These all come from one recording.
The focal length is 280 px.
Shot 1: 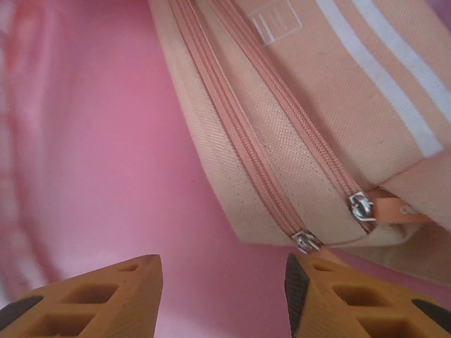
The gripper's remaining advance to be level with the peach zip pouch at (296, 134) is 0.033 meters.
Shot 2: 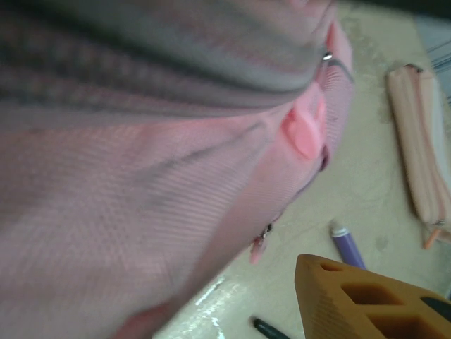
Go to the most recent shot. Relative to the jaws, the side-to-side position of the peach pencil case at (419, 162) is 0.240 meters to the right.
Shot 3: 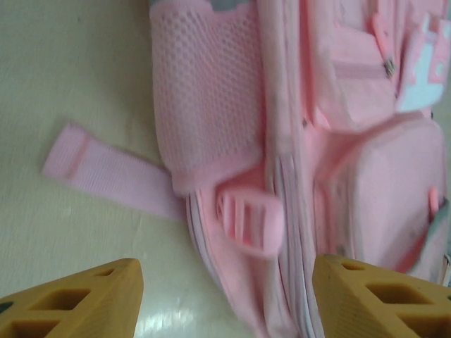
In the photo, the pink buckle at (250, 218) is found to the right of the gripper.
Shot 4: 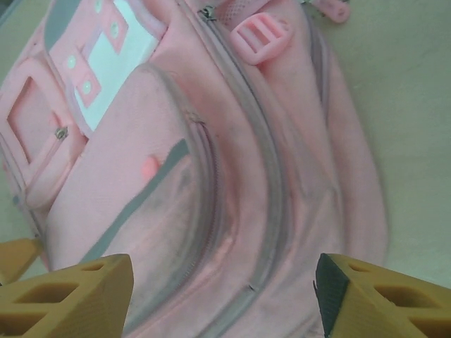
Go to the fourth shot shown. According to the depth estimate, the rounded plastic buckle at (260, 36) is 0.192 meters from the camera.
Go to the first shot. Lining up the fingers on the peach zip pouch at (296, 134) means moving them 0.027 meters to the right and 0.036 meters up.
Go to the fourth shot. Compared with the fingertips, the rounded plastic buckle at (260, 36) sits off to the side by 0.023 meters to the right.
